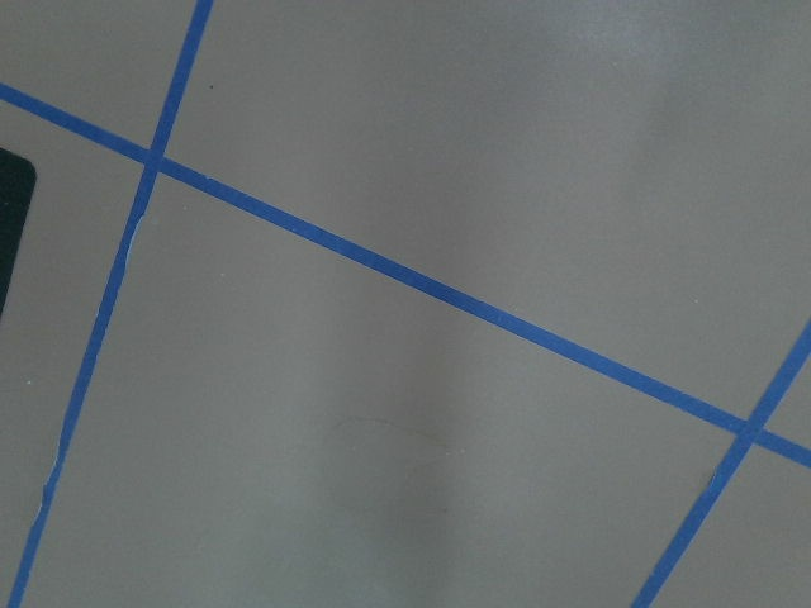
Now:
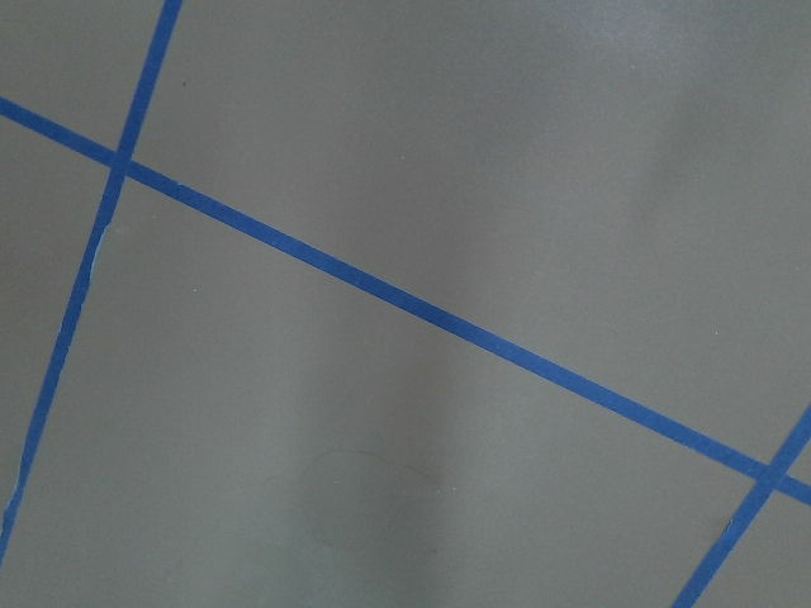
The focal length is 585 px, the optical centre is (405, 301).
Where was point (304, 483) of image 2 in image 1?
[324, 450]
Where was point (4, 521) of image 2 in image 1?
[44, 495]
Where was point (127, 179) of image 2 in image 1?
[159, 174]
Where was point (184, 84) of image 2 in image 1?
[211, 87]
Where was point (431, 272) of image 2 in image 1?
[438, 253]
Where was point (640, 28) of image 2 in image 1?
[620, 29]
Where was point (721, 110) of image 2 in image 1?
[694, 100]
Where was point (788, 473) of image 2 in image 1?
[765, 427]
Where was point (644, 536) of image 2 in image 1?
[636, 490]
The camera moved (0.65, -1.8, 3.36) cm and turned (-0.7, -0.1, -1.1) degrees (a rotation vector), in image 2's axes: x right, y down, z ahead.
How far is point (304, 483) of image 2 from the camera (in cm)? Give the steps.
In image 1: (324, 450)
Lens distortion: small
With the camera's turn undone = (324, 450) rotated by (0.7, 0.1, 1.1) degrees = (323, 441)
Disparity in y = 441 - 483 = -42 px
Pixels from centre = 441 - 301 = 140 px
Depth = (focal length * move down - pixels from centre * move ahead) / disparity = (585 * (-1.8) - 140 * 3.36) / (-42) = (-1053 - 470.4) / (-42) = -1523.4 / (-42) = 36.3 cm
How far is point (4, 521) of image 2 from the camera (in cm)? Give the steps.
In image 1: (44, 495)
Lens distortion: small
With the camera's turn undone = (44, 495) rotated by (0.7, 0.1, 1.1) degrees = (43, 480)
Disparity in y = 480 - 521 = -41 px
Pixels from centre = 480 - 301 = 179 px
Depth = (focal length * move down - pixels from centre * move ahead) / disparity = (585 * (-1.8) - 179 * 3.36) / (-41) = (-1053 - 601.44) / (-41) = -1654.44 / (-41) = 40.4 cm
